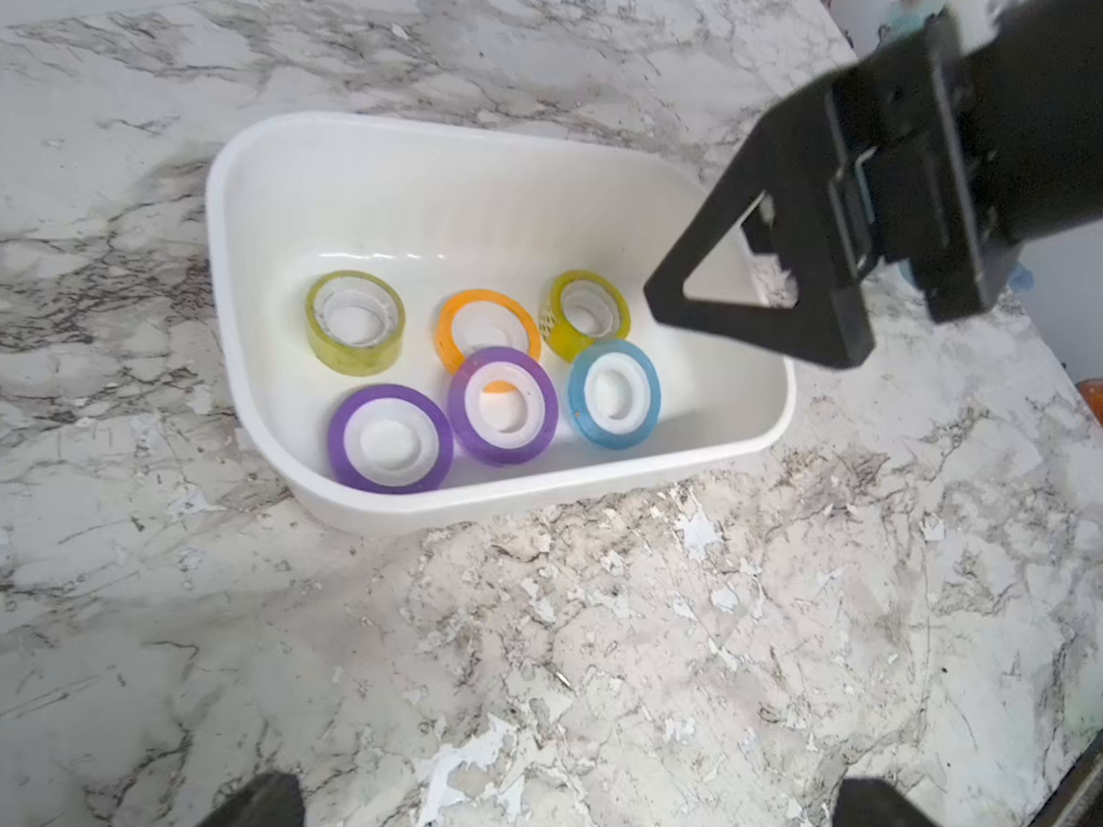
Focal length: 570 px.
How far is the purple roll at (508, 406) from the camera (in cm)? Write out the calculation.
Real size ≈ 5.3 cm
Edges: (447, 406), (557, 406)
Size in pixels = 557 − 447 = 110 px
Depth = focal length × real size / size in pixels = 570 × 5.3 / 110 = 27.5 cm
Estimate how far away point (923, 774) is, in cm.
30.2
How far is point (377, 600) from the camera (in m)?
0.233
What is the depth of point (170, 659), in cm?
20.0
